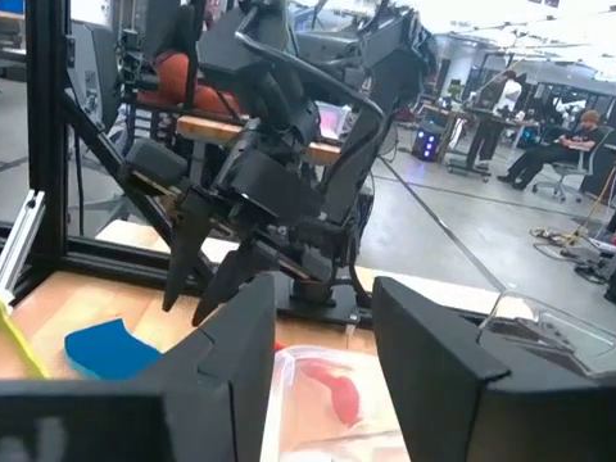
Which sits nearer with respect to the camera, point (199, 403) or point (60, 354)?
point (199, 403)

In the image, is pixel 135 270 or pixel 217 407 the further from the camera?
pixel 135 270

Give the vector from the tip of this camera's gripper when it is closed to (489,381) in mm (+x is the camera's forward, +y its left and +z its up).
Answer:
(-50, -22, -3)

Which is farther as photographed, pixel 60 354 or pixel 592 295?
pixel 592 295

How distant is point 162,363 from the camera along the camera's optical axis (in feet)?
0.20

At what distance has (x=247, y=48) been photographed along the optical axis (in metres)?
0.28

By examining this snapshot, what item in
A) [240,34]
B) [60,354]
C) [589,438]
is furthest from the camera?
[60,354]

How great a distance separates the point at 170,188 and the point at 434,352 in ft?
0.87

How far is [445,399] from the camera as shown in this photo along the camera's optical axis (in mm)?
68

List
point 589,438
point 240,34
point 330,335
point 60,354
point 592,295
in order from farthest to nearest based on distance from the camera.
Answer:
1. point 592,295
2. point 330,335
3. point 60,354
4. point 240,34
5. point 589,438

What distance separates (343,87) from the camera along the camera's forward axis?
36.4cm

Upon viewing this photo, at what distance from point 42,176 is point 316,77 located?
393 mm

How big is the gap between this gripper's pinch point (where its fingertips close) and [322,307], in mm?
479

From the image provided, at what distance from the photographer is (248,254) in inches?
12.93

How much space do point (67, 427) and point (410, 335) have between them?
6.2cm

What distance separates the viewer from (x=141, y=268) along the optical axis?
57.3 centimetres

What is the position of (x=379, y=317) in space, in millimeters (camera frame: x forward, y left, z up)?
(99, -16, -20)

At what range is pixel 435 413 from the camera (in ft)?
0.24

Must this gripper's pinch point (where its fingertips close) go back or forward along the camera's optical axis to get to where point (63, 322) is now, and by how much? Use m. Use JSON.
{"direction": "forward", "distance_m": 0.344}

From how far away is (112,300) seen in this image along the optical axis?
1.683 ft

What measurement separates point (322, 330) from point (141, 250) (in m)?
0.28

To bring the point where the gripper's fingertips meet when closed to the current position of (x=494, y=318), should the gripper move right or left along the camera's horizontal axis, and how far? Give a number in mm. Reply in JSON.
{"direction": "right", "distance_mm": 269}

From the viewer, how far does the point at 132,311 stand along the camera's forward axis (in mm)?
503

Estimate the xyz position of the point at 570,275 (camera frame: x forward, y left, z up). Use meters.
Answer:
(3.186, -1.928, -0.327)

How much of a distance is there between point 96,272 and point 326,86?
40.9cm

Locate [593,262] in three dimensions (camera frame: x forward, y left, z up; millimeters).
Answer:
(3353, -2203, -244)

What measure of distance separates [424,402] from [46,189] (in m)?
0.57
